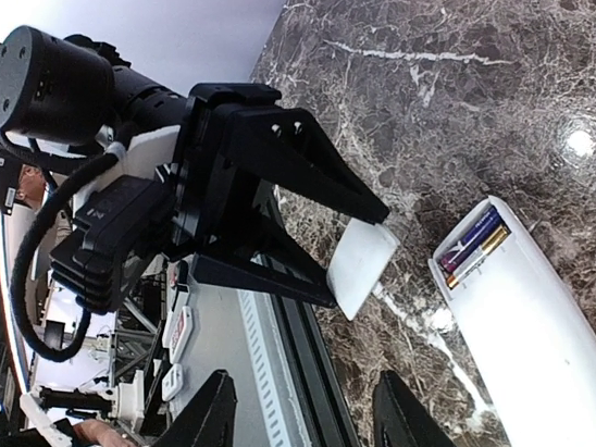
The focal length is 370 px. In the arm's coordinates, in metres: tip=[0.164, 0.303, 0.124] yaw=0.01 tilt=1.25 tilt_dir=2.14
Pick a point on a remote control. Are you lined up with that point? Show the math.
Remote control: at (543, 345)
Going straight down, the gripper lands at: (492, 370)
Gap right in the picture ≈ 0.026 m
Gap up in the picture ≈ 0.007 m
Picture right, in the arm's axes = (cos(yaw), sin(yaw)) = (cos(0.01), sin(0.01)) = (1.000, 0.010)
Picture up, in the arm's axes = (-sin(yaw), cos(yaw)) = (-0.010, 1.000)
Move = gap right · picture right + gap up · picture up = 0.026 · (1.000, 0.010) + 0.007 · (-0.010, 1.000) = (0.026, 0.007) m
Target = tip + move = (0.164, 0.303) + (0.026, 0.007) = (0.190, 0.310) m
Distance to move = √(0.026² + 0.007²) = 0.027 m
Lined up (within 0.02 m)? 0.027 ≥ 0.02, so no
